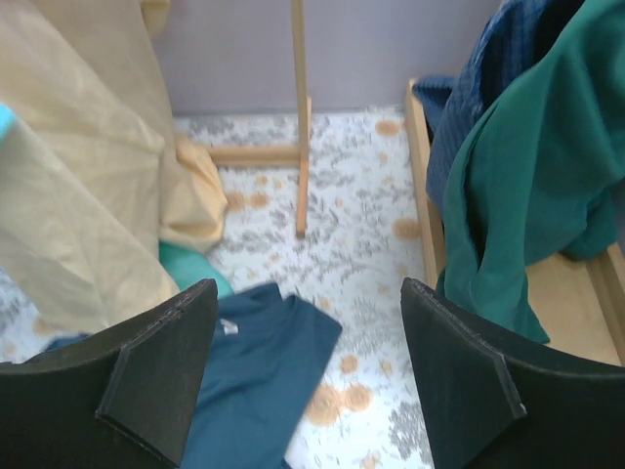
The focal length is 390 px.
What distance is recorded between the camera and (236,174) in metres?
0.611

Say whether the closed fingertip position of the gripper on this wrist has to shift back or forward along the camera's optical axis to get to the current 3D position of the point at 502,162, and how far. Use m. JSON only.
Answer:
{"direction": "forward", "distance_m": 0.053}

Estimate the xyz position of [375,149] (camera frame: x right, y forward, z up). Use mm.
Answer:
(103, 632, 146)

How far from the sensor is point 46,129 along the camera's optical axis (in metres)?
0.263

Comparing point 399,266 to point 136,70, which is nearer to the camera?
point 136,70

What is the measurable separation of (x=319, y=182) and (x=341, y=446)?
1.199ft

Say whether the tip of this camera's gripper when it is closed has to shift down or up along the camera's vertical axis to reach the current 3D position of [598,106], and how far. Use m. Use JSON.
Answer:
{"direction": "up", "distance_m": 0.088}

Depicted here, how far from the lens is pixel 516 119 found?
0.605 ft

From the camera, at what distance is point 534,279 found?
510 millimetres

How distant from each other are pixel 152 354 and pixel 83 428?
0.087ft

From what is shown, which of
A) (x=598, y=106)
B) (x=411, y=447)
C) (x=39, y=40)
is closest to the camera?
(x=598, y=106)

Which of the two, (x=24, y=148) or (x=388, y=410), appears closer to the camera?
(x=24, y=148)

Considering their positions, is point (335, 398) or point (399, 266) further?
point (399, 266)

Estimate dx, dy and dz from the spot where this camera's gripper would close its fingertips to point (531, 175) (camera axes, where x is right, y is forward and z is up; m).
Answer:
(0.116, 0.051, 0.052)

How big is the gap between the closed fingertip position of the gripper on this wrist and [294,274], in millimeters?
376

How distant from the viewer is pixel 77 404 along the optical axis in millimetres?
62

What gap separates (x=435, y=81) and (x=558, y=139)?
45.1cm

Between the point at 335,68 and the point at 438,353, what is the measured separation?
0.608 m

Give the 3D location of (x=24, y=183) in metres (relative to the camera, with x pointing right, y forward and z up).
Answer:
(-0.168, 0.221, 0.032)

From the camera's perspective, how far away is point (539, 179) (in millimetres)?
259

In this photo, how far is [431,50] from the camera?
60.1cm

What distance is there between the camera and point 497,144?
7.81 inches

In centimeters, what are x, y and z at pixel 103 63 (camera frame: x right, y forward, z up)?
(-21.1, 38.1, 17.6)

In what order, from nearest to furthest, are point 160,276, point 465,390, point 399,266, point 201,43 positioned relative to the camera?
point 465,390, point 160,276, point 399,266, point 201,43

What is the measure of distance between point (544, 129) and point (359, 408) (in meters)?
0.352

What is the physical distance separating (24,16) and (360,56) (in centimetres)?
48.1

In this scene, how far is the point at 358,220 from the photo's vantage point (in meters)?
0.565
